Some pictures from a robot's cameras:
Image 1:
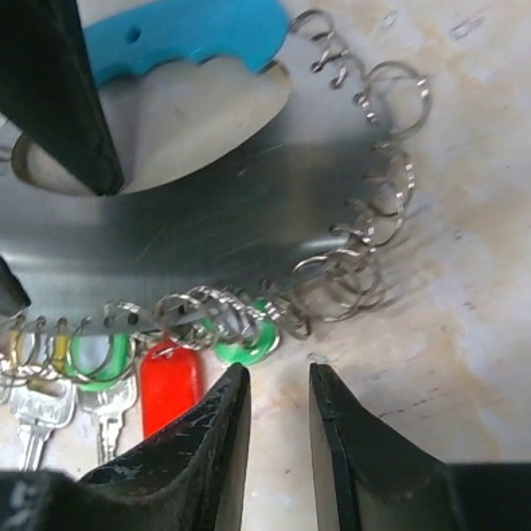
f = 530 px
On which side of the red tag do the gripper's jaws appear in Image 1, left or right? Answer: right
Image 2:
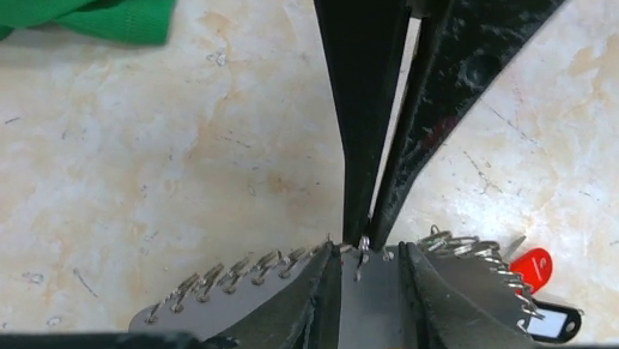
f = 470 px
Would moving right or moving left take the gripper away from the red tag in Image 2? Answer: left
